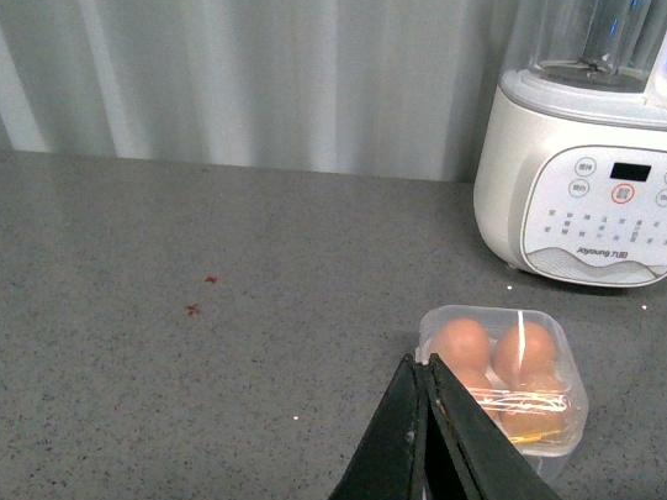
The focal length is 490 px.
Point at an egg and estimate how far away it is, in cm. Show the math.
Position in the image: (461, 342)
Opposite edges: (431, 344), (490, 346)
Apparent size = sqrt((490 - 431)^2 + (346 - 344)^2) = 59 px
True size: about 3.9 cm
Depth = focal length * true size / apparent size = 490 * 3.9 / 59 = 32.4 cm
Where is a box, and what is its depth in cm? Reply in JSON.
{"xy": [540, 410], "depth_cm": 27.5}
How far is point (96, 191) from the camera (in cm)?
63.4
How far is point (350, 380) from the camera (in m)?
0.36
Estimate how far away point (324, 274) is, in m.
0.49
